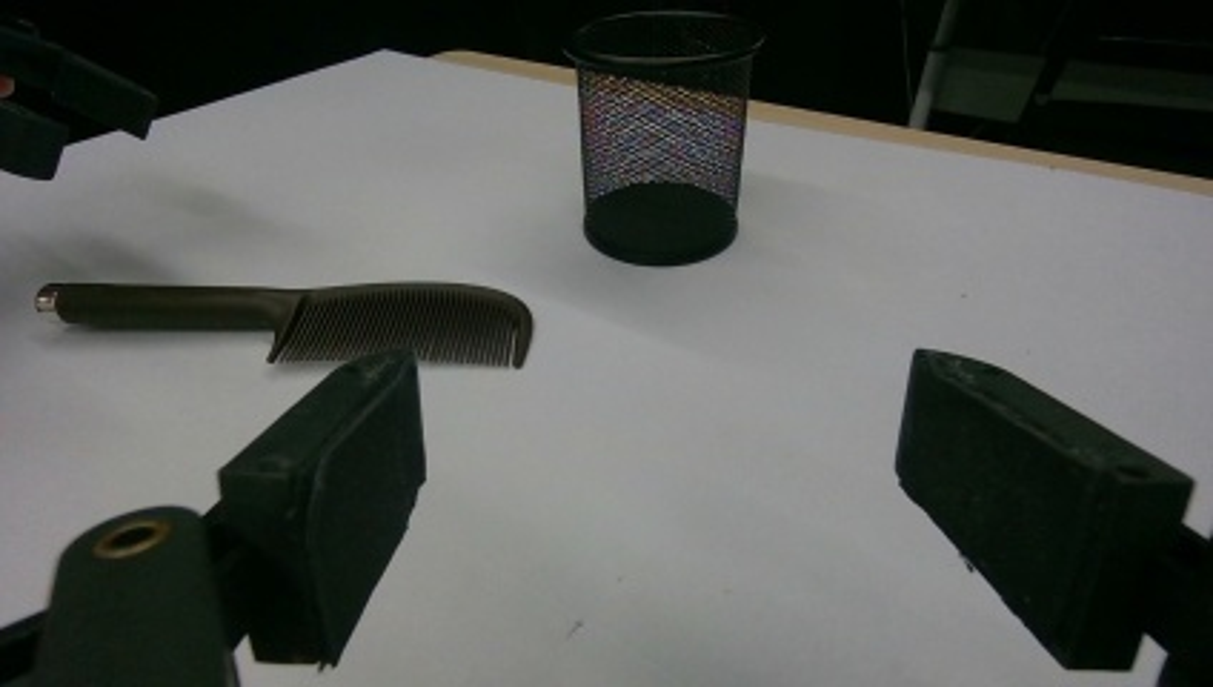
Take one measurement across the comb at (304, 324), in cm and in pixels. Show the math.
True size ≈ 19.9 cm
Endpoints: (81, 324), (530, 324)
Size in pixels = 530 − 81 = 449 px
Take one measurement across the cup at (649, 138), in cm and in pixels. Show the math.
True size ≈ 7.4 cm
Endpoints: (582, 138), (742, 138)
Size in pixels = 742 − 582 = 160 px
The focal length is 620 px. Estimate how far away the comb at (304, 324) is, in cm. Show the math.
Depth = focal length × true size / size in pixels = 620 × 19.9 / 449 = 27.5 cm
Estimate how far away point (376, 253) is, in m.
0.328
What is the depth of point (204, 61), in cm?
115.6
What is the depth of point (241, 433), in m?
0.231
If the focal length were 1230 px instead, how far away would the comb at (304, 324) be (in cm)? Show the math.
Depth = focal length × true size / size in pixels = 1230 × 19.9 / 449 = 54.5 cm
